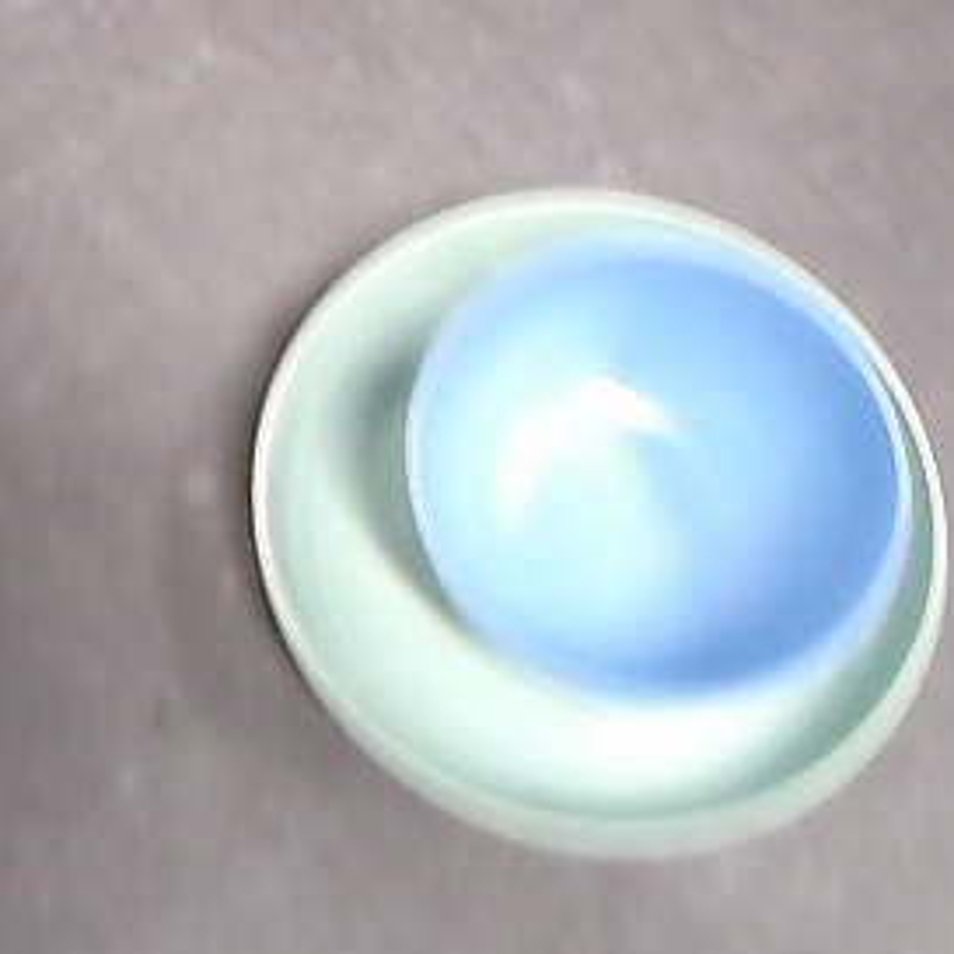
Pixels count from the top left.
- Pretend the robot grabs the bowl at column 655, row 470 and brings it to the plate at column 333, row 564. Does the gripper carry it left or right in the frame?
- left
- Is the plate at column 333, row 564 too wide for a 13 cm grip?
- yes
